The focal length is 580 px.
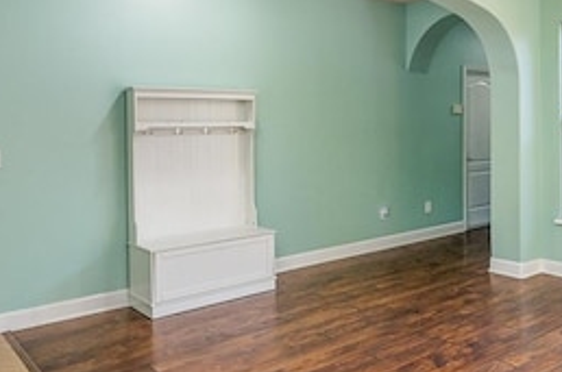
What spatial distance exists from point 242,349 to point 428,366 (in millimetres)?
1176

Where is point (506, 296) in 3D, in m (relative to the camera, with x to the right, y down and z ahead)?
(1.74, 0.88, 4.36)

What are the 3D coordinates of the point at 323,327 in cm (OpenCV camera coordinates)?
(33, 94, 416)

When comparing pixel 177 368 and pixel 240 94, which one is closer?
pixel 177 368

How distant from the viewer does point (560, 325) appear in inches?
144

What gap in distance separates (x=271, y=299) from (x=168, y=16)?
2428 millimetres

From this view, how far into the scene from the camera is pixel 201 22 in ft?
17.1

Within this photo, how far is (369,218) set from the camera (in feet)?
20.5

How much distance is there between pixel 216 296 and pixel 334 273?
1.15m

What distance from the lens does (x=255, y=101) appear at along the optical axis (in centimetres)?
546

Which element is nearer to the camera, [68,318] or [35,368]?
[35,368]

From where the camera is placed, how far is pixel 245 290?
16.5ft

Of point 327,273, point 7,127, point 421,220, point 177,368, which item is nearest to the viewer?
point 177,368

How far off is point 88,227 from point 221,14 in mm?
1988

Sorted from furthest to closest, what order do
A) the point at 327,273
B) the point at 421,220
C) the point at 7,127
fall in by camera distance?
the point at 421,220
the point at 327,273
the point at 7,127

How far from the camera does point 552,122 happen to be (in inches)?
185

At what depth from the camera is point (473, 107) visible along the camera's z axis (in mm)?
6912

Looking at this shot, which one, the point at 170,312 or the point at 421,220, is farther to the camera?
the point at 421,220

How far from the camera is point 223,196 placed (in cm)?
539

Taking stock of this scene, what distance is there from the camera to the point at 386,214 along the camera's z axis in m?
6.37

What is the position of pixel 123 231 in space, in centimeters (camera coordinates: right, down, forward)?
(-112, 32, 508)

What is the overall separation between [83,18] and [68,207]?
4.57 ft

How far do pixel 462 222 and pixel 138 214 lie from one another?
3786 millimetres
